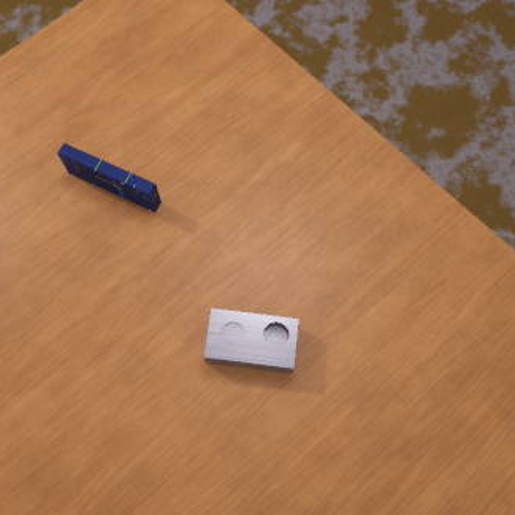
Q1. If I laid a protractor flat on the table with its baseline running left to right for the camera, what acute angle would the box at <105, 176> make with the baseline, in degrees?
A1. 26

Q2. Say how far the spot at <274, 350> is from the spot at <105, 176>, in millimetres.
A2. 300

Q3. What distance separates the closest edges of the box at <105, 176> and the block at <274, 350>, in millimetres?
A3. 158

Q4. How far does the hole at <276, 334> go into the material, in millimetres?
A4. 18

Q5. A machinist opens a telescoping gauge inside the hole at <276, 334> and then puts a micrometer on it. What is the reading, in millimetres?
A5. 30

